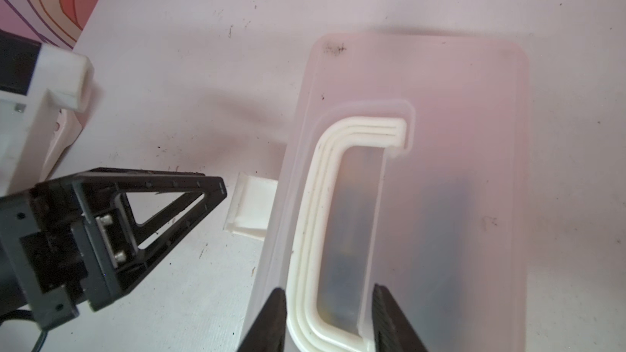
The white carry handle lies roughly 6.1 cm from the fingertips.
